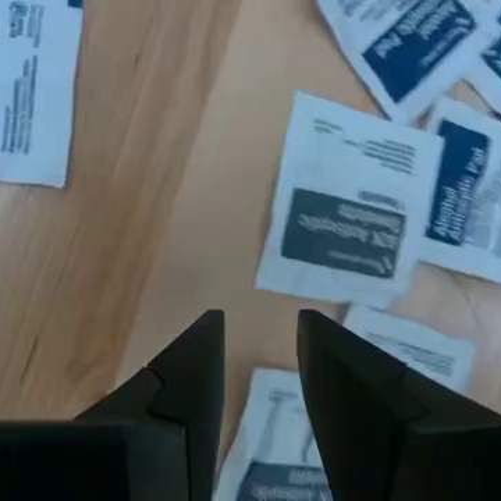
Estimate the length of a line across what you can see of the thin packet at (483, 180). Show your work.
Real size ≈ 5.0 cm
Endpoints: (461, 272), (498, 121)
Size in pixels = √((498 - 461)² + (272 - 121)²) = 155 px
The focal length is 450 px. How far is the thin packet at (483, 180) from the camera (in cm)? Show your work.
Depth = focal length · real size / size in pixels = 450 · 5.0 / 155 = 14.5 cm
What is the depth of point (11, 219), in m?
0.108
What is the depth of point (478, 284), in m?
0.149
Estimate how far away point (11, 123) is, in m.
0.106
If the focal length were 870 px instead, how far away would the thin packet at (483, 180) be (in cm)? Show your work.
Depth = focal length · real size / size in pixels = 870 · 5.0 / 155 = 28.1 cm
